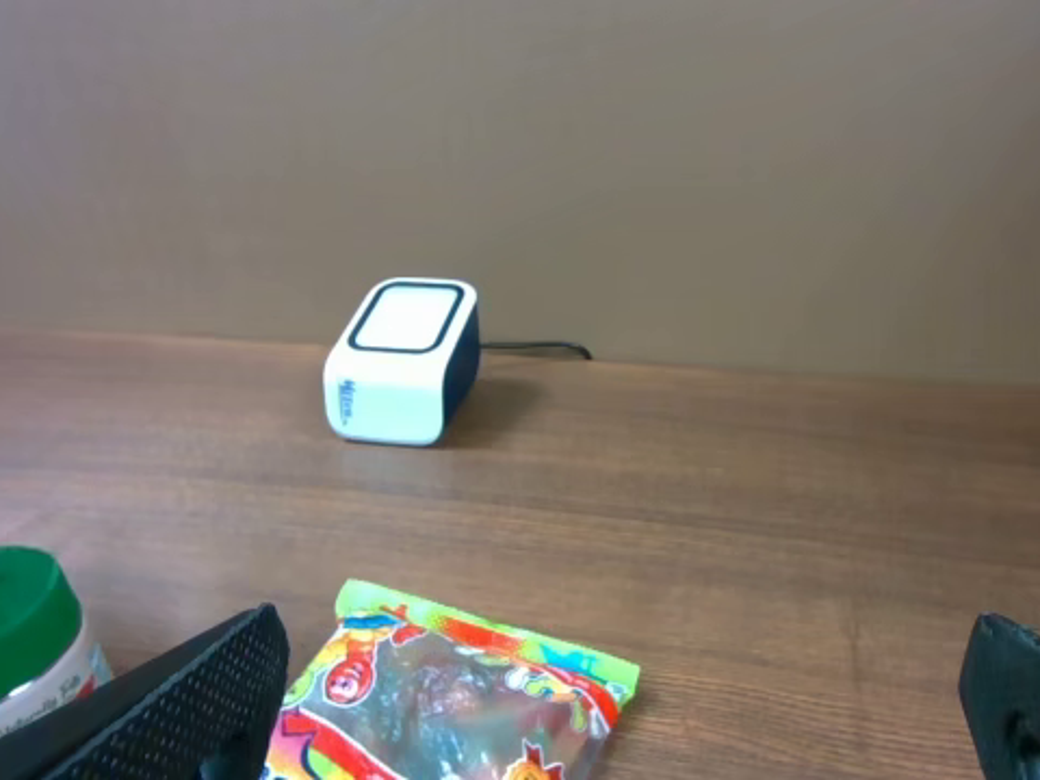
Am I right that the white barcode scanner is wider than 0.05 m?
Yes
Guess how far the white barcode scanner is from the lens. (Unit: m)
Approx. 0.491 m
